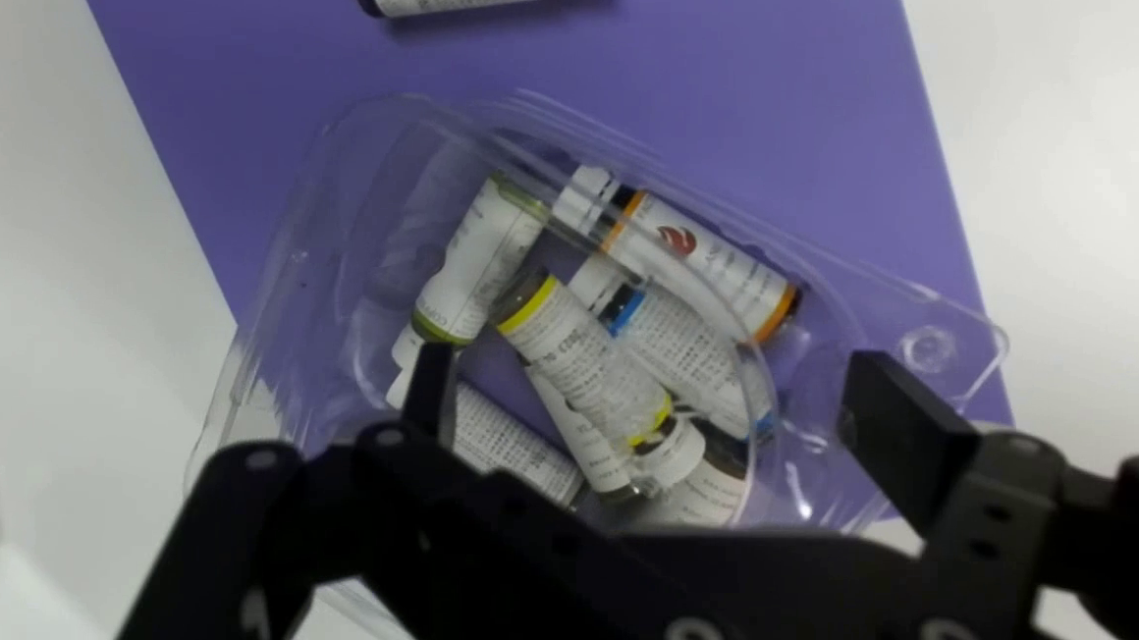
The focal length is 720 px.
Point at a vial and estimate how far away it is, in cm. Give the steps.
Location: (550, 329)
Edge pixels: (509, 287), (691, 469)
Size in the image = sqrt((691 - 509)^2 + (469 - 287)^2) = 257 px
True size ≈ 8.2 cm
Distance from the camera = focal length * true size / size in the image = 720 * 8.2 / 257 = 23.0 cm
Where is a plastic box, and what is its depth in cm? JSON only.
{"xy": [406, 155], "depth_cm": 25.9}
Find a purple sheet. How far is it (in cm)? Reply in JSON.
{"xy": [737, 57], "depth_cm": 21.9}
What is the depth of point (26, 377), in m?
0.35
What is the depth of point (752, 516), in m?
0.24
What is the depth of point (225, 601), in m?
0.08
